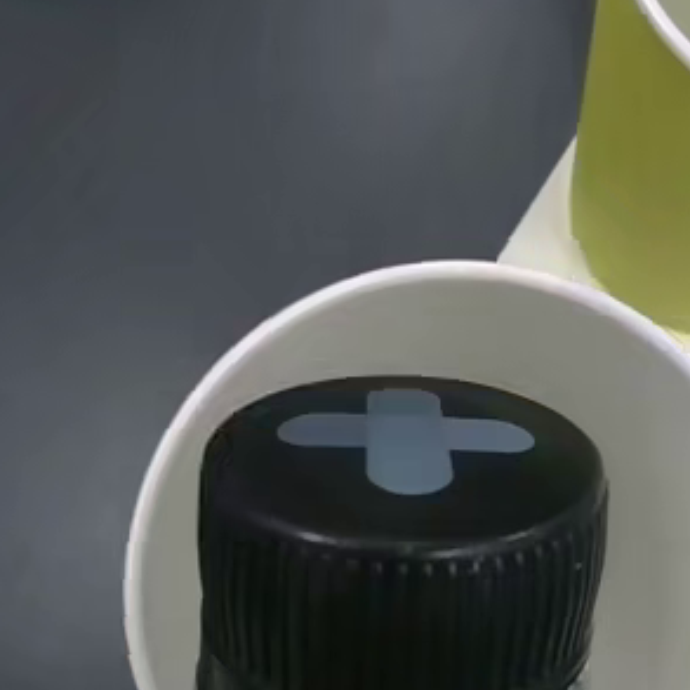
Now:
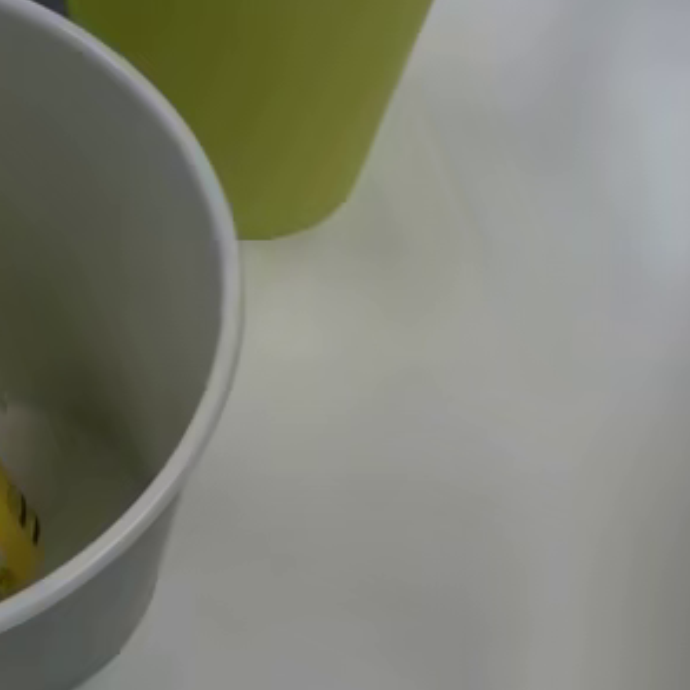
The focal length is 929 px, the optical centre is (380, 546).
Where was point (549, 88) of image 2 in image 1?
out of view
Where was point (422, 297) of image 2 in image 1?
out of view
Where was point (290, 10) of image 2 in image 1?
out of view
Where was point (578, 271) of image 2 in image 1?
out of view
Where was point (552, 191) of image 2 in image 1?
out of view
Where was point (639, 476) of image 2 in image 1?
out of view
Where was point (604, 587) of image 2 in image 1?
out of view
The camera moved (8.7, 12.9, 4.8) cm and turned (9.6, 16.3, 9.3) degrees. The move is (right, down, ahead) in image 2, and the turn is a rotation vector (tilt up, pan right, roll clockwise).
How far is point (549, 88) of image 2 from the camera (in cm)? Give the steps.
Same point in image 1: out of view, so can't triangulate
Depth ≈ 61.7 cm
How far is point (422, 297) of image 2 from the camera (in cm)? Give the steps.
Same point in image 1: out of view, so can't triangulate
Depth ≈ 54.0 cm
